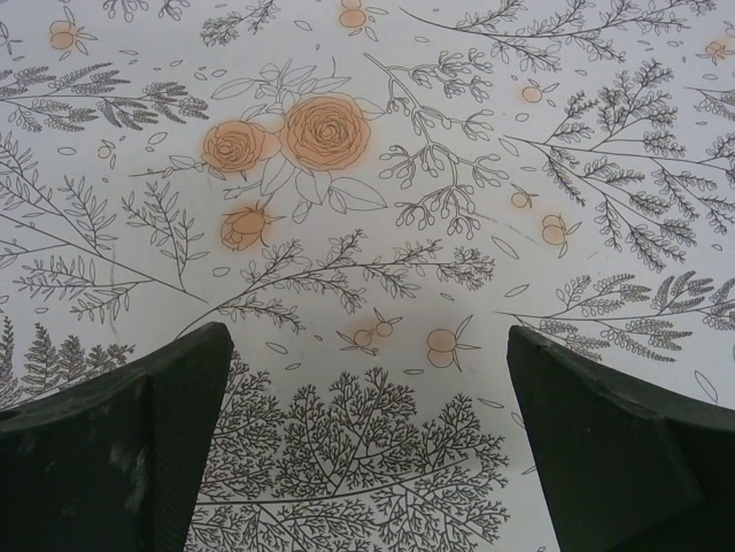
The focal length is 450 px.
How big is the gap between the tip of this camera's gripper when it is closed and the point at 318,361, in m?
0.033

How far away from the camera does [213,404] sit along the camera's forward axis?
0.441 feet

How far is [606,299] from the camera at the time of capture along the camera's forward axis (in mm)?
180

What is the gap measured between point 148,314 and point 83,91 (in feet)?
0.376

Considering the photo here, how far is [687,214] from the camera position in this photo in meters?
0.191

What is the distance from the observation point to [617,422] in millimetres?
79

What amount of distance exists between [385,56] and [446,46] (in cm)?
3.0

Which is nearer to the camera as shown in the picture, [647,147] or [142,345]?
[142,345]

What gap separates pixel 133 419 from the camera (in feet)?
0.300

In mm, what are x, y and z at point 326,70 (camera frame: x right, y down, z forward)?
(-17, -97, 211)

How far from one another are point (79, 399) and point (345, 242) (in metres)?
0.117

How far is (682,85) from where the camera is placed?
0.687 feet

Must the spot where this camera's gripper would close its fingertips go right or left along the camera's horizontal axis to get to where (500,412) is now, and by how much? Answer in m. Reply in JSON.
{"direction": "right", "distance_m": 0.050}

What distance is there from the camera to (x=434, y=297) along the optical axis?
18.0cm

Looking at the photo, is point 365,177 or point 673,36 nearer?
point 365,177

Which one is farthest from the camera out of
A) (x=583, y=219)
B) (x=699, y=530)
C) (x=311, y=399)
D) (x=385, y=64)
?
(x=385, y=64)

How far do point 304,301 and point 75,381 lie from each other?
0.092 metres

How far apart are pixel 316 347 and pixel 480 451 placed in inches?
2.82

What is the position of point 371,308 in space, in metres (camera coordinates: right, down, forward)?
(0.003, 0.013, 0.178)

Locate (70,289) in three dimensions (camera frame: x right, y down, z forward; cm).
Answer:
(-11.8, 0.5, 18.0)

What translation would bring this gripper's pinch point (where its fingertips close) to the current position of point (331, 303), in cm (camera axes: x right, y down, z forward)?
(-1.4, -0.8, 3.0)

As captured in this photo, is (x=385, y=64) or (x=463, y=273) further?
(x=385, y=64)

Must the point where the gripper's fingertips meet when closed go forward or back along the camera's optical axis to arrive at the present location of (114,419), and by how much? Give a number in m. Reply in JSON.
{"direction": "back", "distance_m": 0.065}

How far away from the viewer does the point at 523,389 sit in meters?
0.131

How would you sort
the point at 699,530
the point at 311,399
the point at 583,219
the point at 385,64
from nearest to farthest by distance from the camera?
the point at 699,530 → the point at 311,399 → the point at 583,219 → the point at 385,64

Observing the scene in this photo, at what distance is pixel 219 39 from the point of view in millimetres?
216

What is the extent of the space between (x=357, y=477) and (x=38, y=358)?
0.429 feet
